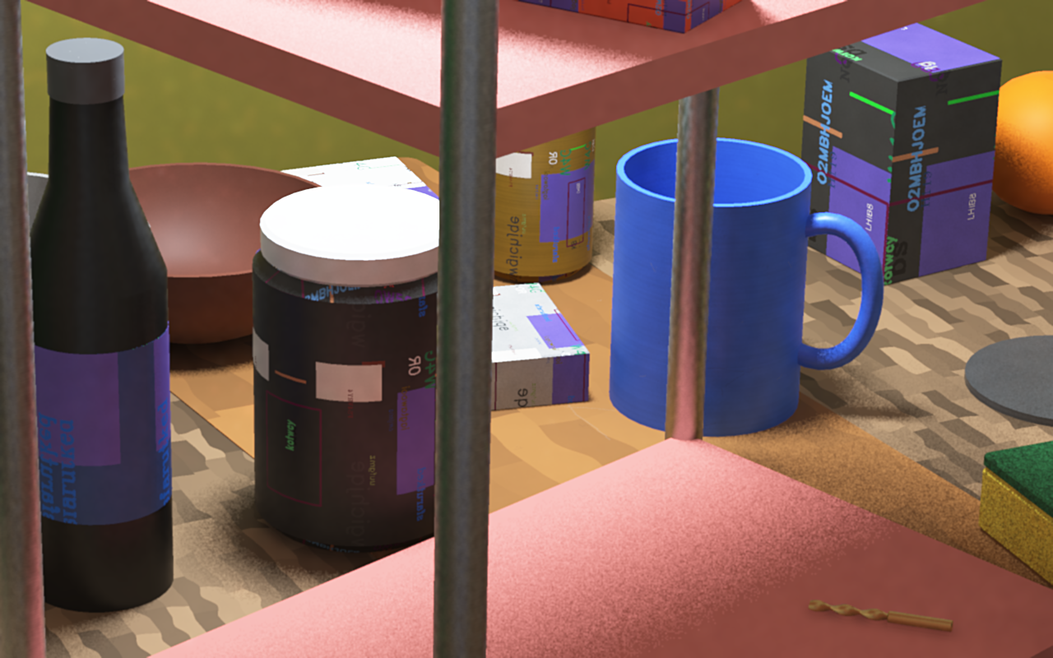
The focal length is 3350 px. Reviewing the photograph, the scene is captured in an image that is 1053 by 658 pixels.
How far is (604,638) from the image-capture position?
1.320m

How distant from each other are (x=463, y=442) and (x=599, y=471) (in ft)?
1.441

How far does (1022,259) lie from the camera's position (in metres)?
1.743

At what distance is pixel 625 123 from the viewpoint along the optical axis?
2.171 metres

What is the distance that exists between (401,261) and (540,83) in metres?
0.355

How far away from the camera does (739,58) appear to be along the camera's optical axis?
1.073 metres

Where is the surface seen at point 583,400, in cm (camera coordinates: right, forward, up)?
(2.7, 156.3, -3.3)

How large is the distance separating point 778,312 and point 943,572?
0.187 metres

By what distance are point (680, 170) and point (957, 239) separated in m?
0.321

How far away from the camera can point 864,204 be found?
1704mm

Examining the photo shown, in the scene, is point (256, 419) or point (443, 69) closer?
point (443, 69)

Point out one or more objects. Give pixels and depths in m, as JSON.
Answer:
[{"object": "jar", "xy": [346, 367], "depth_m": 1.378}, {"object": "mug", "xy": [739, 286], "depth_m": 1.504}]

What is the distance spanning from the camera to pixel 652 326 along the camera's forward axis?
4.989 feet

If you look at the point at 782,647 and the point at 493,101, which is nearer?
the point at 493,101

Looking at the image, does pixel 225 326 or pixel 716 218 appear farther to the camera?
pixel 225 326

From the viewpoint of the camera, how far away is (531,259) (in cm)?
168.6

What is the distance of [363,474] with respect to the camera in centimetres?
139.7

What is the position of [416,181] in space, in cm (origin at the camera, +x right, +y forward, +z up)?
(-5.7, 175.0, 7.7)
